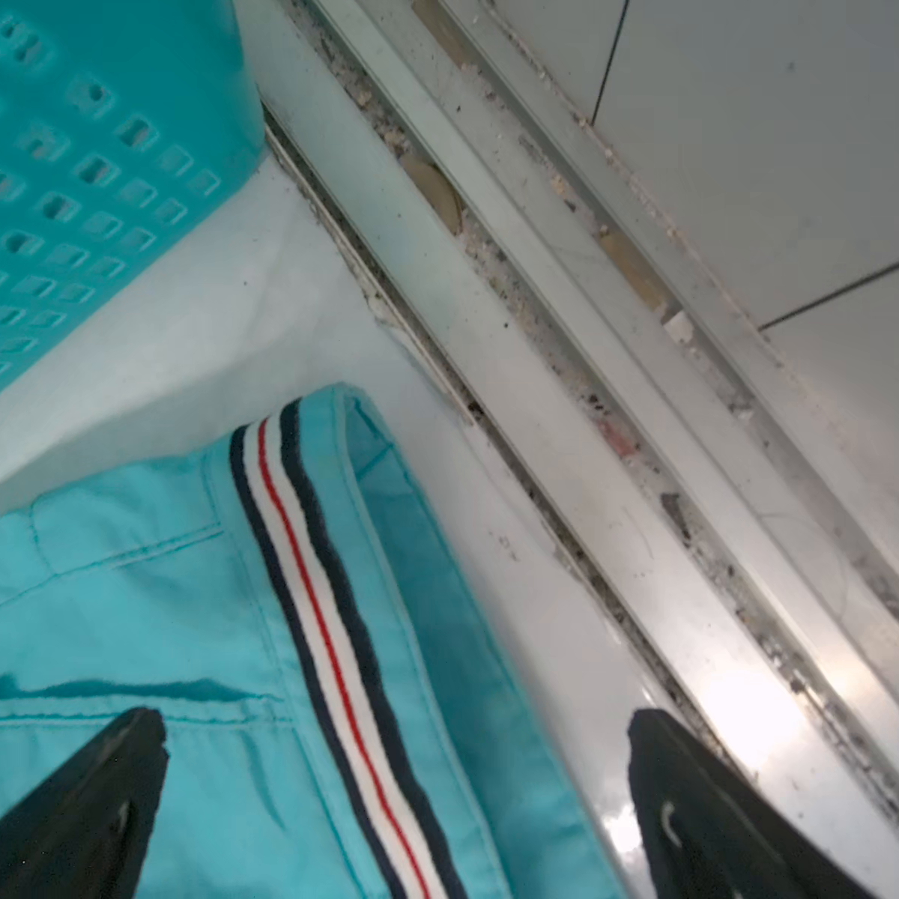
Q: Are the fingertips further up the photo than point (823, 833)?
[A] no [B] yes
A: [B] yes
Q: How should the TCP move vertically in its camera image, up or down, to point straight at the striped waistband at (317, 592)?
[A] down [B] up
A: [B] up
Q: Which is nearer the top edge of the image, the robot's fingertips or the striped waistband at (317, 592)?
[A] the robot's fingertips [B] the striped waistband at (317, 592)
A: [B] the striped waistband at (317, 592)
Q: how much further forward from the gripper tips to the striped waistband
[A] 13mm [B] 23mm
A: [B] 23mm
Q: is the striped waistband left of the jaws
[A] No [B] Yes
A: [B] Yes
